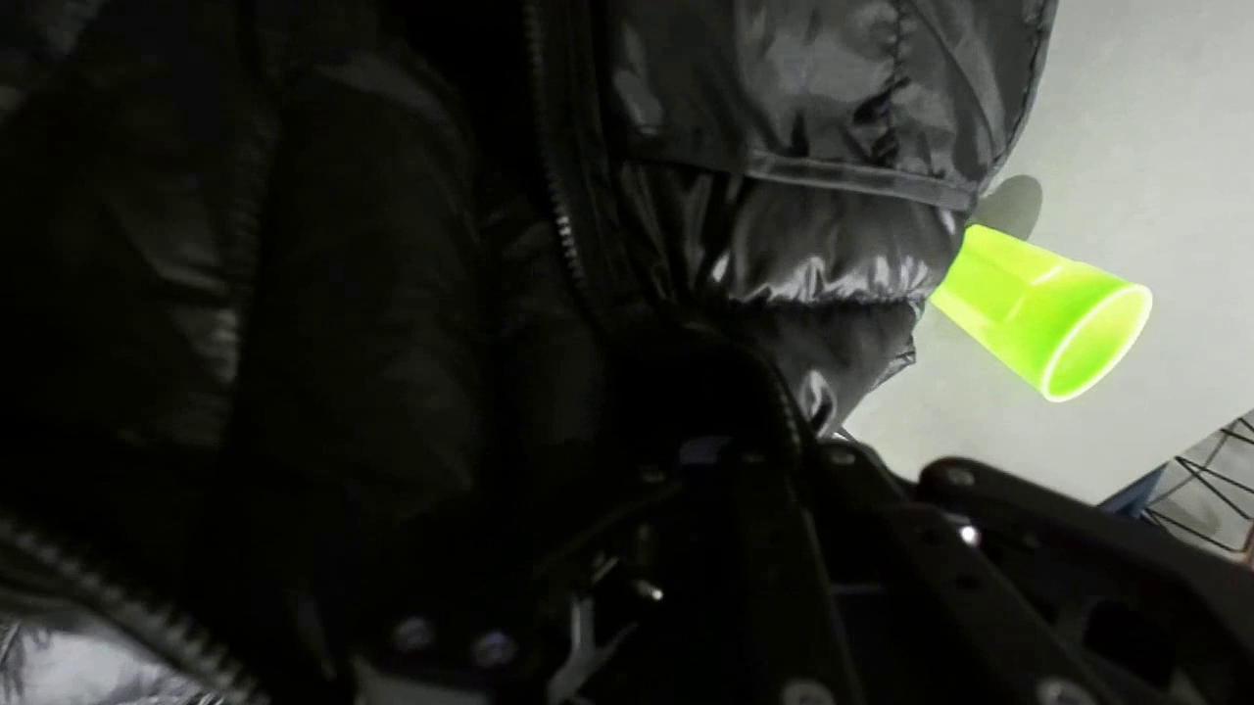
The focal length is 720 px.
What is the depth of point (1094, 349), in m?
0.47
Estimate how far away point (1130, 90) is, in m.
0.51
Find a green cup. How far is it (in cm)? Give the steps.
Pixel: (1046, 309)
Edges: (1008, 366), (1065, 258)
Span in the image = √((1065 − 1008)² + (366 − 258)²) = 122 px
Real span ≈ 7.9 cm
Depth = focal length × real span ÷ span in the image = 720 × 7.9 ÷ 122 = 46.6 cm
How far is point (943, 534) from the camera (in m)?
0.10
